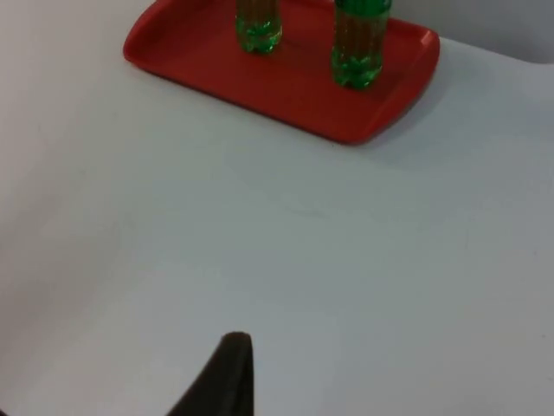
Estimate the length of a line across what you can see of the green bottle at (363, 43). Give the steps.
Real size ≈ 5.5 cm
Endpoints: (334, 41), (381, 45)
Size in pixels = sqrt((381 - 334)^2 + (45 - 41)^2) = 47 px
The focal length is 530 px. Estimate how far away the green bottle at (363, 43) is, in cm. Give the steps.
Depth = focal length * real size / size in pixels = 530 * 5.5 / 47 = 62.0 cm
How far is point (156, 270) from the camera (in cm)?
47.7
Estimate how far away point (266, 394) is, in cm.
40.2
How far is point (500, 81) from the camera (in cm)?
66.0
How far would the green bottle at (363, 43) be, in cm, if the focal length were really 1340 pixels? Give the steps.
Depth = focal length * real size / size in pixels = 1340 * 5.5 / 47 = 156.8 cm
